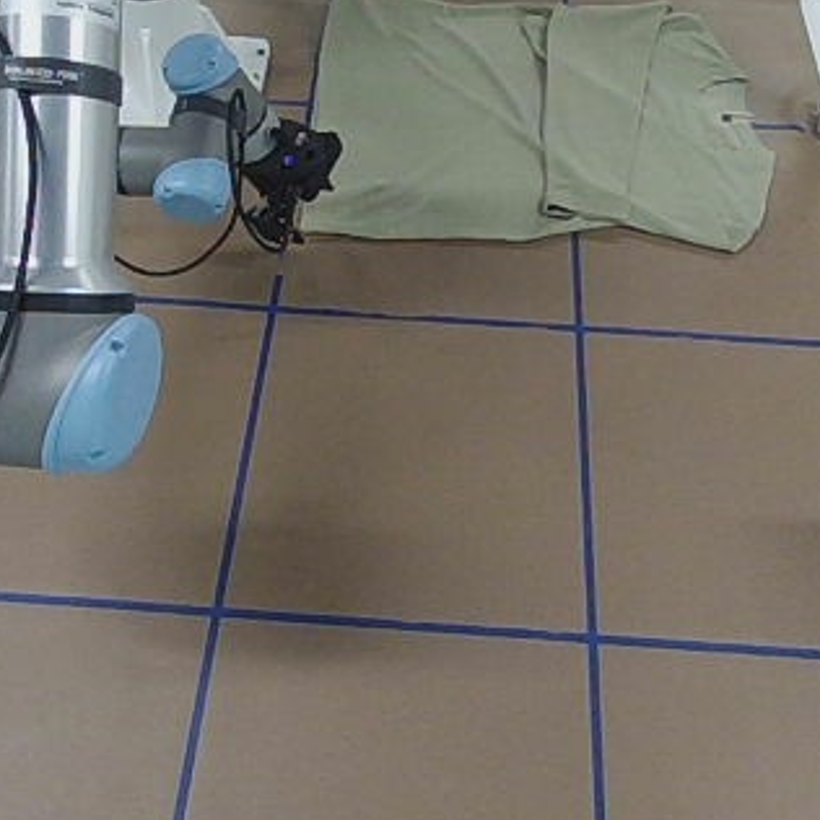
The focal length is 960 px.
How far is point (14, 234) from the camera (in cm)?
65.3
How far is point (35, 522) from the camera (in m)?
1.080
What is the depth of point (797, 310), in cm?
125.4
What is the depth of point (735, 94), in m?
1.490
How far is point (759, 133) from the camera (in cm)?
144.2
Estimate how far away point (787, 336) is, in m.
1.232
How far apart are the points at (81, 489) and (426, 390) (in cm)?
42.1
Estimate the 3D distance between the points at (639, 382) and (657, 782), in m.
0.461
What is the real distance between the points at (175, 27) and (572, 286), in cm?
64.7
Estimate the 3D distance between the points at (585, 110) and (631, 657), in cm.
83.4
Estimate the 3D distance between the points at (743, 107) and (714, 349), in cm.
46.4
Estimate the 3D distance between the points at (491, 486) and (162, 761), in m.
0.449
